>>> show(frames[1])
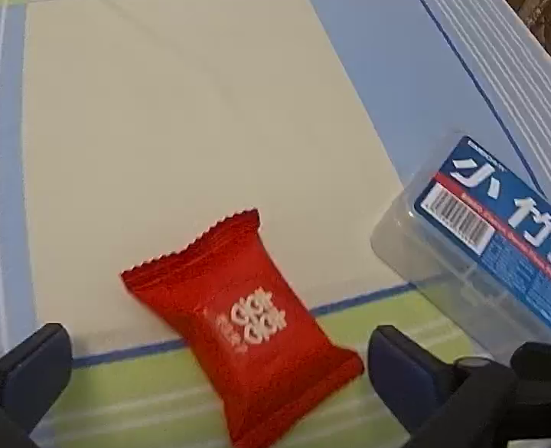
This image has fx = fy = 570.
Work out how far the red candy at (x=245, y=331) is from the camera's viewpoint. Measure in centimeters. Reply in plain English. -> About 16.0 centimetres.
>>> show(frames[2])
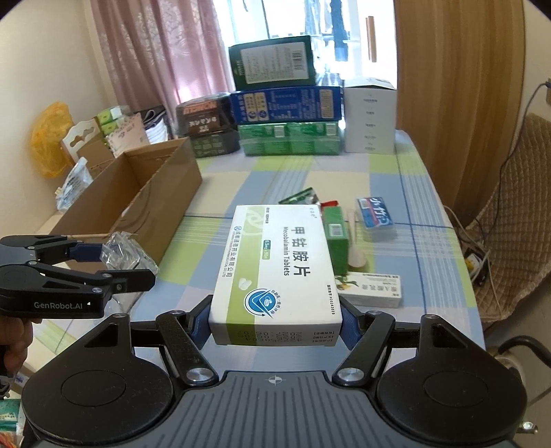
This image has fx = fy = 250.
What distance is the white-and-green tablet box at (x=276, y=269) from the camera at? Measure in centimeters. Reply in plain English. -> 13.4 centimetres.
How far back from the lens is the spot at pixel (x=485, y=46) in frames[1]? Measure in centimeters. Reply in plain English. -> The camera is 29.9 centimetres from the spot at pixel (x=485, y=46) in frames[1].
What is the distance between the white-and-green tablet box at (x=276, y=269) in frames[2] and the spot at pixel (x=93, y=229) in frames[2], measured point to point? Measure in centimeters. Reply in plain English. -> My estimate is 54.4 centimetres.
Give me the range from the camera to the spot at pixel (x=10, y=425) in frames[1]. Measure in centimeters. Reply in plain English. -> Depth: 7.4 centimetres.
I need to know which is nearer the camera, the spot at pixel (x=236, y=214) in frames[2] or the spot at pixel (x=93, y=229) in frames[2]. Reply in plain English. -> the spot at pixel (x=236, y=214) in frames[2]
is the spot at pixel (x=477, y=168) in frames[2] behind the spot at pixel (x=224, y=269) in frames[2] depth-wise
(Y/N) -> Y.
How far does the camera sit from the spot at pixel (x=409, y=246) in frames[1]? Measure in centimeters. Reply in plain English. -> About 19.2 centimetres.
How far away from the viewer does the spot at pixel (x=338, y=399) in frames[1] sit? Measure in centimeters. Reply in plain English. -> 17.6 centimetres or so.
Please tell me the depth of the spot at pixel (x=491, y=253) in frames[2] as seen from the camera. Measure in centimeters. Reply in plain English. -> I'd estimate 67.8 centimetres.
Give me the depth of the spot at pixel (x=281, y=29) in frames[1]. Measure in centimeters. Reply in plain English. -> Roughly 26.2 centimetres from the viewpoint.
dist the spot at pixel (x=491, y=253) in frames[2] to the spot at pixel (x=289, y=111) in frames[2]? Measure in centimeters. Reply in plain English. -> My estimate is 82.7 centimetres.
